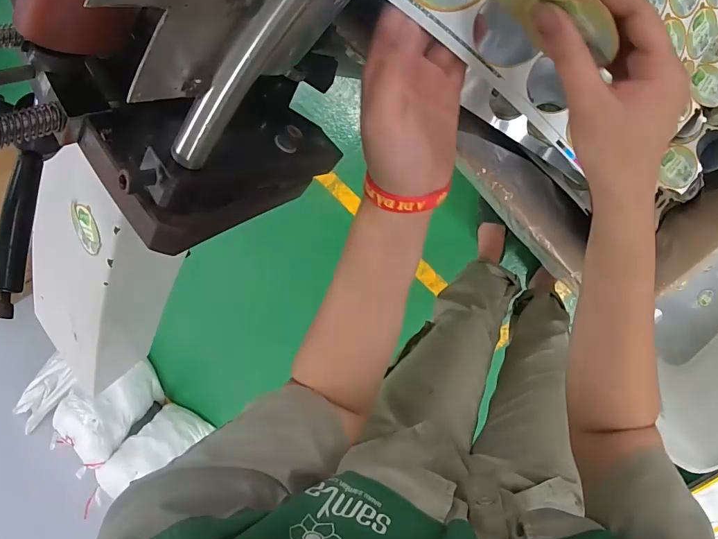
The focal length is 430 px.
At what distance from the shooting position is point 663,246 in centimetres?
44.2

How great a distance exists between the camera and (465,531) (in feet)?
0.80

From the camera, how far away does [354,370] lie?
0.33m

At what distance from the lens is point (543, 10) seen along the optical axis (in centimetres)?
16.6

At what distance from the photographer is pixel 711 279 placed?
2.904ft

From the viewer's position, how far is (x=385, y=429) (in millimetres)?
521

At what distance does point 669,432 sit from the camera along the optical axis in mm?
819

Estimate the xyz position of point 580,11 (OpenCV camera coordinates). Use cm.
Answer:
(9.9, -12.5, 15.6)

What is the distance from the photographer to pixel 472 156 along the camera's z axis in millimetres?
441

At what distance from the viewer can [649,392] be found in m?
0.27

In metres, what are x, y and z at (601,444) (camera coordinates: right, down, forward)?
(0.206, 0.156, 0.307)
